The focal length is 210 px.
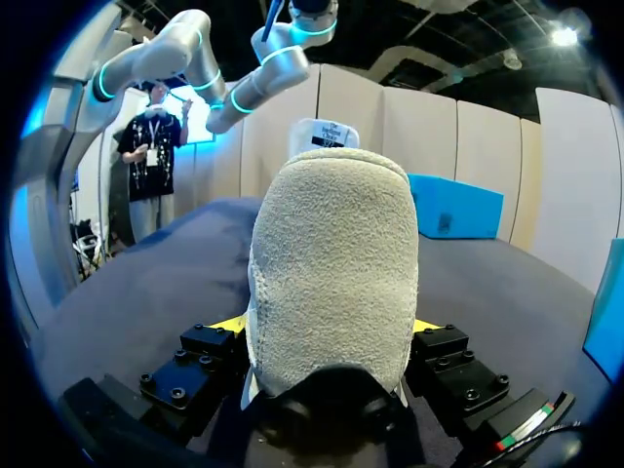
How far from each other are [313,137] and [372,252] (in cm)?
15.2

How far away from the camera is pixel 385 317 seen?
65 millimetres

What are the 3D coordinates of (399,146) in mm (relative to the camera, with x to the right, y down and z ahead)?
(723, -913, 1772)

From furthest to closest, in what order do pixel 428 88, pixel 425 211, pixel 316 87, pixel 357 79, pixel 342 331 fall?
pixel 428 88 → pixel 357 79 → pixel 316 87 → pixel 425 211 → pixel 342 331

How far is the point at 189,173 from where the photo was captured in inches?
63.67

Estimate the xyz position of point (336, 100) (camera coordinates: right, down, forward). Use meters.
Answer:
(0.098, -1.189, 1.464)

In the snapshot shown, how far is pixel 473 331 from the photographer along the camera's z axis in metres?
0.148

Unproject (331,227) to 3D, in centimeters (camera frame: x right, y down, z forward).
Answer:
(0.2, -0.4, 6.9)

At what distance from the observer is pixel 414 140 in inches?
67.14

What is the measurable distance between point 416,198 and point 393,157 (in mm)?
1585

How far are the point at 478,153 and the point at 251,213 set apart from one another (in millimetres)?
2123

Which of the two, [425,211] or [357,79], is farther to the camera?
[357,79]

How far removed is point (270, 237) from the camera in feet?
0.238

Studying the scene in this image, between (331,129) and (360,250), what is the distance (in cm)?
15.3

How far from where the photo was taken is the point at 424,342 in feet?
0.240

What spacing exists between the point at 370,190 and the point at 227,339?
0.085 metres

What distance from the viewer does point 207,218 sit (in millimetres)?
482

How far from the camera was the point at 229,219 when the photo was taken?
19.06 inches

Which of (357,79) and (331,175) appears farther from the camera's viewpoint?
(357,79)

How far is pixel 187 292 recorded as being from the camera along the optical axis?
18.2cm

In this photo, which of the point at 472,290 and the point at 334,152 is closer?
the point at 334,152

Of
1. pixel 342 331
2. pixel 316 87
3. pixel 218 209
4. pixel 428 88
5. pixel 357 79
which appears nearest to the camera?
pixel 342 331

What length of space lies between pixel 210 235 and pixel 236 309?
0.248 meters
